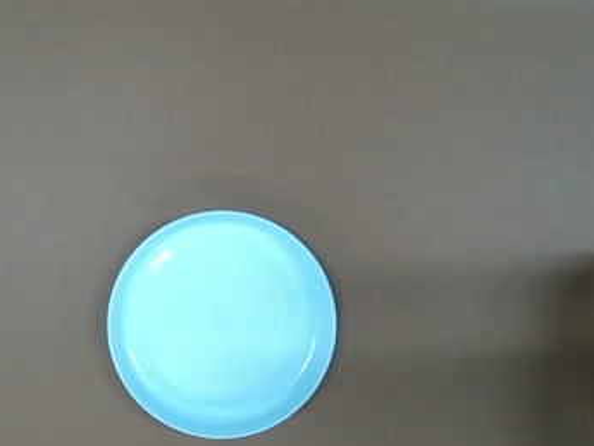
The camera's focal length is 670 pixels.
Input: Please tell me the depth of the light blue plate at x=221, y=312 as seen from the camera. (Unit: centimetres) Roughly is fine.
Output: 56cm.
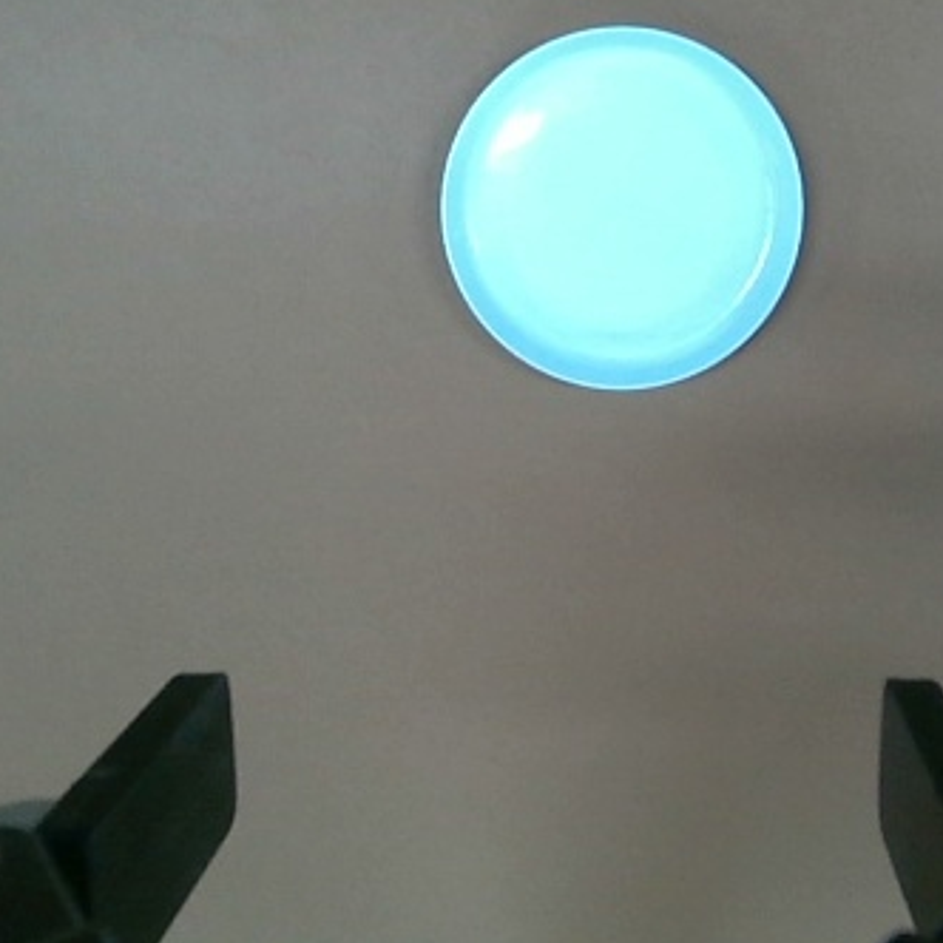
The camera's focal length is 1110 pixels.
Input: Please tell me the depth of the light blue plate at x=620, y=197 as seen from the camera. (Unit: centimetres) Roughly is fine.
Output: 58cm.
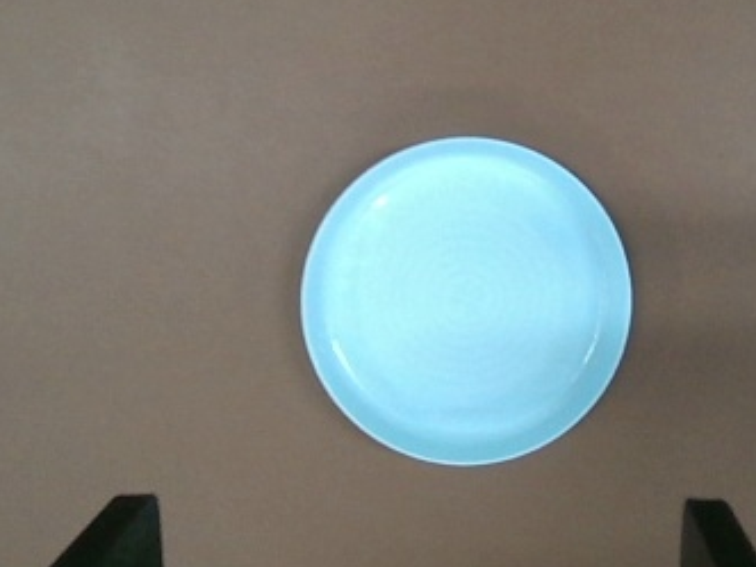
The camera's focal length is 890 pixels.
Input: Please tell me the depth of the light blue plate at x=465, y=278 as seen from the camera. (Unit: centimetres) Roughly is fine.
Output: 51cm.
